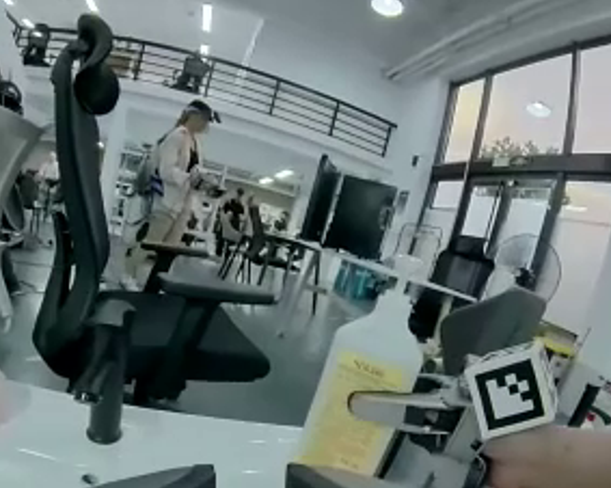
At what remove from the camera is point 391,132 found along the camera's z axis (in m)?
6.580

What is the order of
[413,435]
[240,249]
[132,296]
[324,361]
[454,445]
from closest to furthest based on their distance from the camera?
1. [454,445]
2. [413,435]
3. [132,296]
4. [324,361]
5. [240,249]

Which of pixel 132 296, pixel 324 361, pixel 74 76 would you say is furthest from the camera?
pixel 324 361

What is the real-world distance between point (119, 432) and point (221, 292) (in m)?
0.325

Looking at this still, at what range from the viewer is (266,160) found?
5.847 m

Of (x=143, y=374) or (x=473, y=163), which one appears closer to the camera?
(x=143, y=374)

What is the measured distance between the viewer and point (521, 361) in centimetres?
24.9

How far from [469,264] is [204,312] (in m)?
2.316

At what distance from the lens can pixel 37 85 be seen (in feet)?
14.161

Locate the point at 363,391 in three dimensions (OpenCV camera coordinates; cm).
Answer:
(6.5, 15.2, 32.0)

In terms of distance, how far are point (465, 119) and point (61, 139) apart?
623.2 centimetres

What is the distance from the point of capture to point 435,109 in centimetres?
576.9

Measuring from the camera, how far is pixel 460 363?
37.13 inches

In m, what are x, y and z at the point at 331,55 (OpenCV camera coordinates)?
(0.561, -3.584, 6.036)

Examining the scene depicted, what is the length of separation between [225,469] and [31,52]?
24.117ft

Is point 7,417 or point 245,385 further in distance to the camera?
point 245,385

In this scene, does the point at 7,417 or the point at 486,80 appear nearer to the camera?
the point at 7,417

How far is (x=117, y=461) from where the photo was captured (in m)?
0.292

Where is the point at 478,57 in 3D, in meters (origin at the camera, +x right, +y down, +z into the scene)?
(2.747, -2.985, 4.821)

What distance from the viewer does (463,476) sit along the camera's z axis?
10.05 inches

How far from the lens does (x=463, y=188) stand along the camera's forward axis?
517.4 centimetres

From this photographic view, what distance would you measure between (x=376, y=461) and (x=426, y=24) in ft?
22.119

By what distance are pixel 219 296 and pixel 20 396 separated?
0.382 meters
